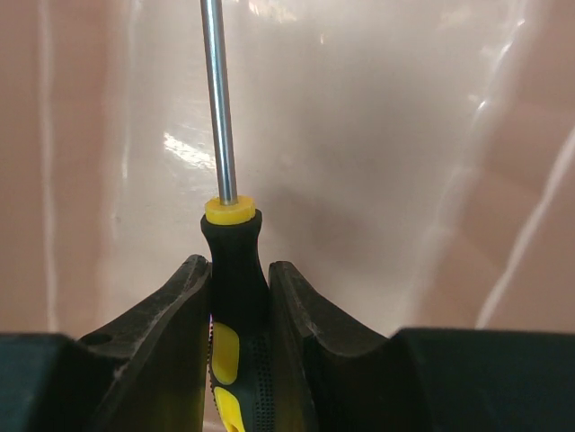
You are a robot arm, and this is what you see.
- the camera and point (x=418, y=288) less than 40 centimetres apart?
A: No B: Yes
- B
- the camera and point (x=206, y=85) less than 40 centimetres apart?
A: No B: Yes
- B
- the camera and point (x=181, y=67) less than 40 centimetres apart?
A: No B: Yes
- B
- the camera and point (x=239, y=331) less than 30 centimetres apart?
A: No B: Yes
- B
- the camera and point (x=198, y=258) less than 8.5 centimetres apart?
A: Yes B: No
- B
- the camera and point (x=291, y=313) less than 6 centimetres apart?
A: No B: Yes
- A
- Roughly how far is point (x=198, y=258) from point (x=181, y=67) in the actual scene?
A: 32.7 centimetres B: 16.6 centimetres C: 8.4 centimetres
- C
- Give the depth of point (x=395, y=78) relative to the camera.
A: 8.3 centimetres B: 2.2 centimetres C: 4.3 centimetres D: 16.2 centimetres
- D
